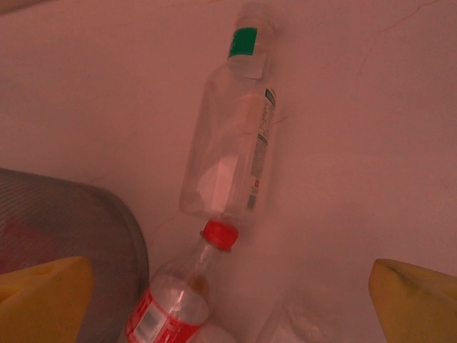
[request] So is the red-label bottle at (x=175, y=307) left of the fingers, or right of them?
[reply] left
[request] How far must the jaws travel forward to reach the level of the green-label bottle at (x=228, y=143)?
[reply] ~148 mm
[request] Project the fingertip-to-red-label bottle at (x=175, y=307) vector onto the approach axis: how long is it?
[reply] ~88 mm
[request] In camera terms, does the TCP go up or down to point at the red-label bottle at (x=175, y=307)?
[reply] down
